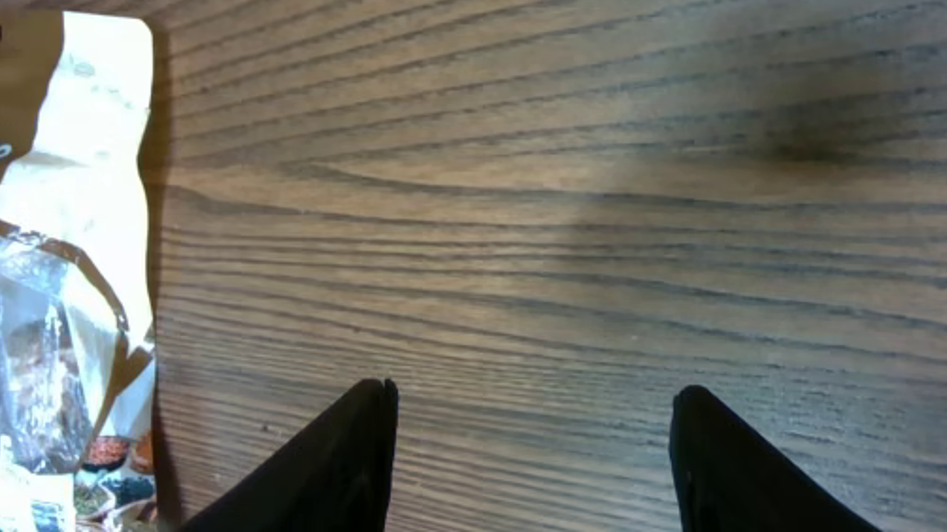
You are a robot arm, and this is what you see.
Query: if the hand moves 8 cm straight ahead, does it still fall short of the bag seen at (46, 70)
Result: yes
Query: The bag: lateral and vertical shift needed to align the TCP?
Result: 16.7 cm left and 2.3 cm up
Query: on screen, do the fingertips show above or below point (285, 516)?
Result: above
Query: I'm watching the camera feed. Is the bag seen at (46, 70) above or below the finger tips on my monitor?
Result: above
